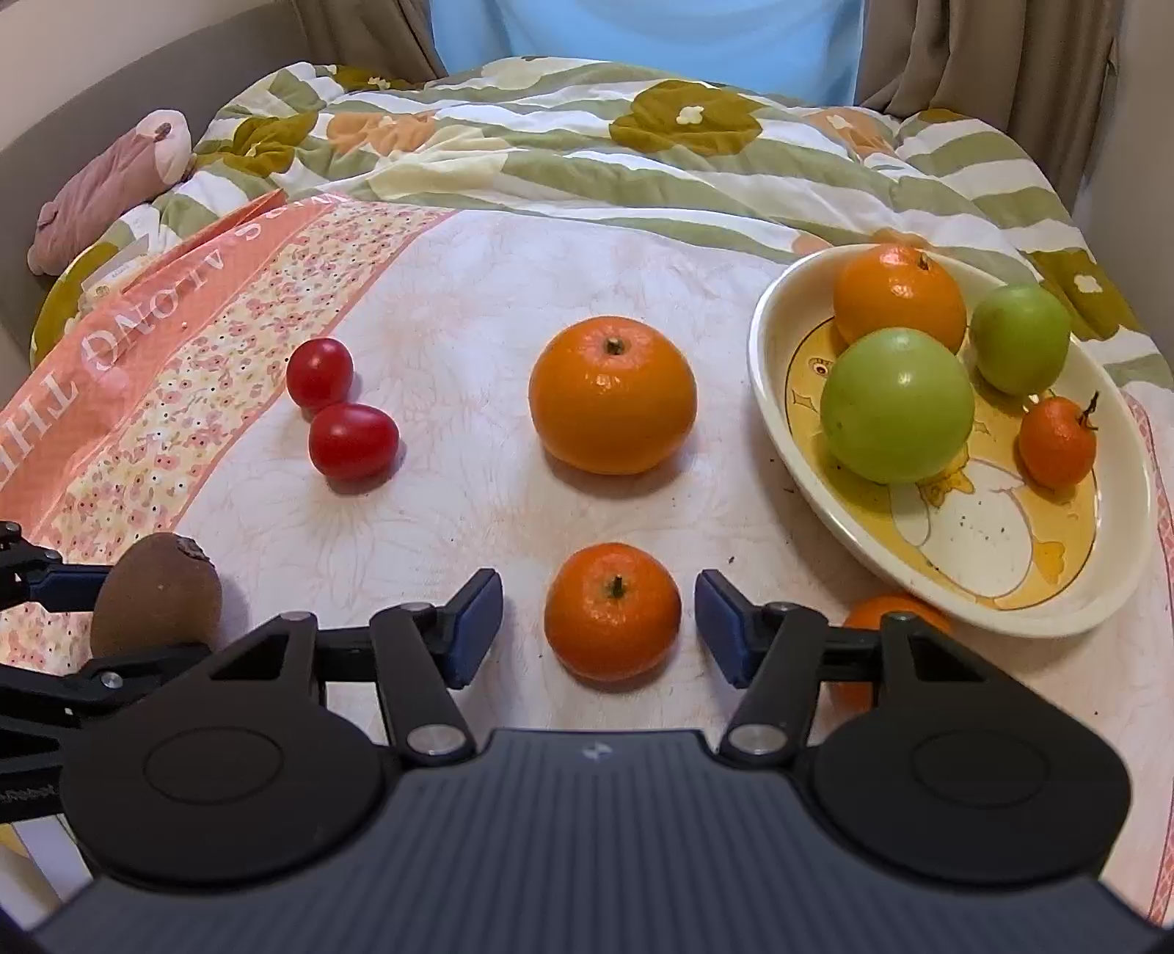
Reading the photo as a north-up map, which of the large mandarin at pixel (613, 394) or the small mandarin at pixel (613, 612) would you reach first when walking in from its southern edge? The small mandarin
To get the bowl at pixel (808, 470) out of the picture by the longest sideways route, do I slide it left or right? Left
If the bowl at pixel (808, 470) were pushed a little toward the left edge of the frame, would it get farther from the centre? No
